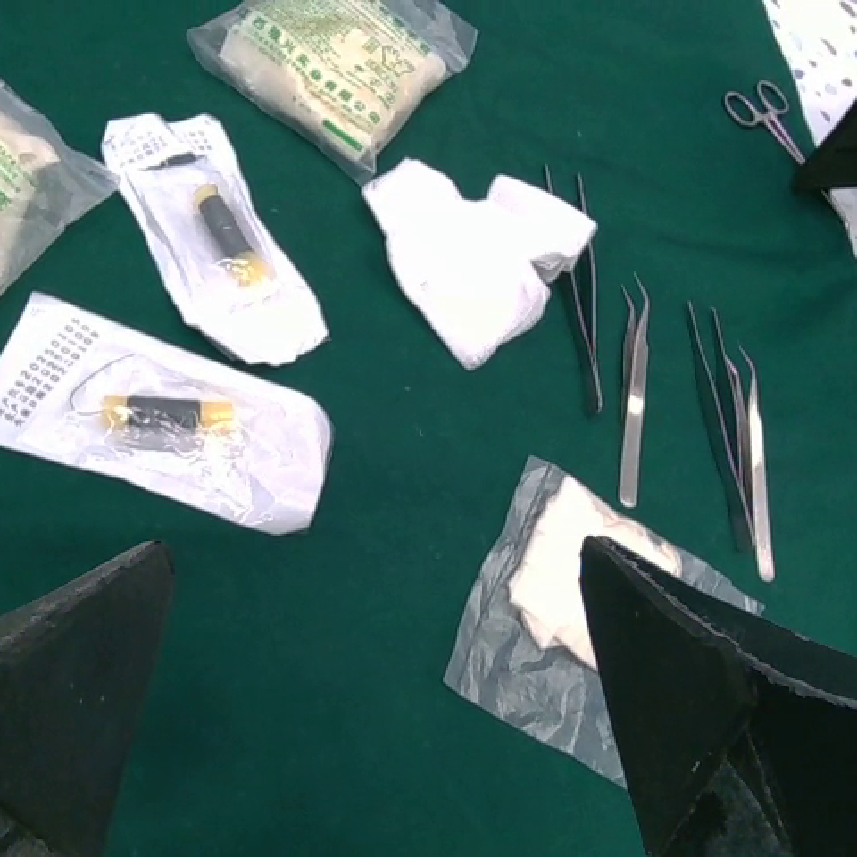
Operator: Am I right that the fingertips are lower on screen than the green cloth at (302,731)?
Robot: No.
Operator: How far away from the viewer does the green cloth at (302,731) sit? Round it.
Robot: About 22 cm from the camera.
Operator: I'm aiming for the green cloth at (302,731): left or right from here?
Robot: I'm going with left.
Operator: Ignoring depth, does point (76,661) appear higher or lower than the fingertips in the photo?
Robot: Point (76,661) is lower in the photo.
